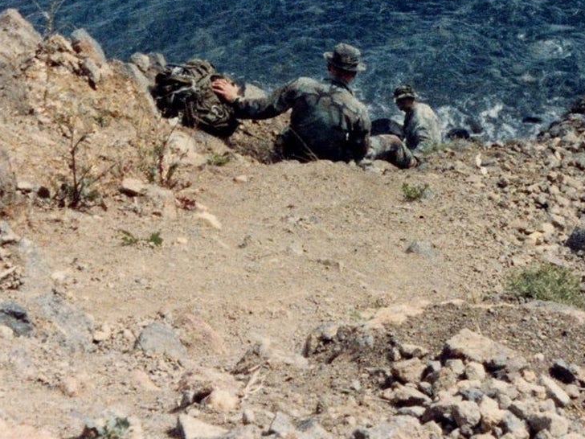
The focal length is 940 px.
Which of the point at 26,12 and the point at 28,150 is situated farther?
the point at 26,12

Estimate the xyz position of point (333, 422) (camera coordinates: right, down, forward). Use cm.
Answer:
(19, 92, 423)

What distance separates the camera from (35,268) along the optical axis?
6045 millimetres

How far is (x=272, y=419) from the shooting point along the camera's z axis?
4.30 m

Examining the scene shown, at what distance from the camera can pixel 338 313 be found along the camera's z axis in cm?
597

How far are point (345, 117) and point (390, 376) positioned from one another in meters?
4.80

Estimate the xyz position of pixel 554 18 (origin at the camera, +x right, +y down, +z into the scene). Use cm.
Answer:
(372, -286, 1314)

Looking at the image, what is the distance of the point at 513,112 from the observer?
1201cm

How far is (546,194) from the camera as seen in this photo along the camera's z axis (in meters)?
8.20

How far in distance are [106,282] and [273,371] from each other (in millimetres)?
1643

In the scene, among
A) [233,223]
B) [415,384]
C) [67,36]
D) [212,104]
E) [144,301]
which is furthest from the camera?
[67,36]

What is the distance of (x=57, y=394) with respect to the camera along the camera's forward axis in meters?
4.62

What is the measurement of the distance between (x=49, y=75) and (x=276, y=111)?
2.18 metres

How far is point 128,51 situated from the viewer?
41.8ft

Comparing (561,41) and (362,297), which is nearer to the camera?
(362,297)

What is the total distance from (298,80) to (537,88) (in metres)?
4.43

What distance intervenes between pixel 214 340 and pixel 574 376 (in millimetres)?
2074

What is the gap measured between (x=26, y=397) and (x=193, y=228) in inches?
108

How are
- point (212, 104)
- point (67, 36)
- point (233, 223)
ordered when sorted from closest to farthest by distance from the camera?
point (233, 223) → point (212, 104) → point (67, 36)

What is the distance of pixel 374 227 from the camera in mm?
7507

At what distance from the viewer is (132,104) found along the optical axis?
935 cm

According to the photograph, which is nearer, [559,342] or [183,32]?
[559,342]

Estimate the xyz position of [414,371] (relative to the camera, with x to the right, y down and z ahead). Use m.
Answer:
(0.61, 0.76, 4.67)
